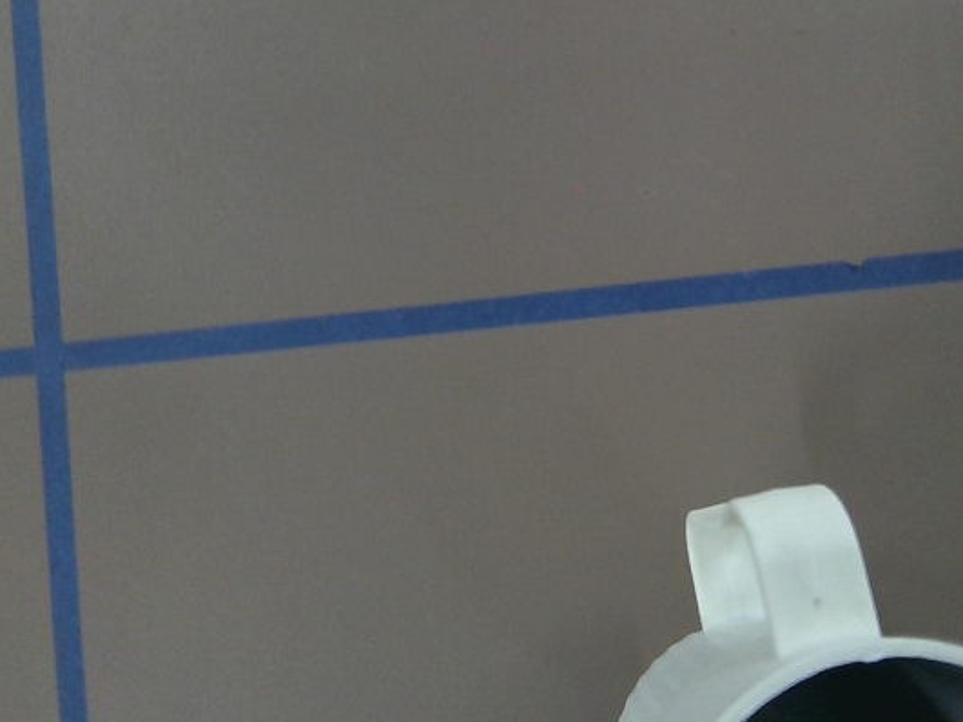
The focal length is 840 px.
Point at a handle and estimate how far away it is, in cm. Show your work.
Position in the image: (773, 556)
Edge pixels: (761, 492), (795, 650)
Size in the image = √((795 - 761)² + (650 - 492)²) = 162 px
Actual size ≈ 2.9 cm
Depth = focal length × actual size / size in the image = 840 × 2.9 / 162 = 15.0 cm
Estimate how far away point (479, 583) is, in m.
0.259
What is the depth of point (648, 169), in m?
0.260
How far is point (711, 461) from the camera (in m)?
0.257
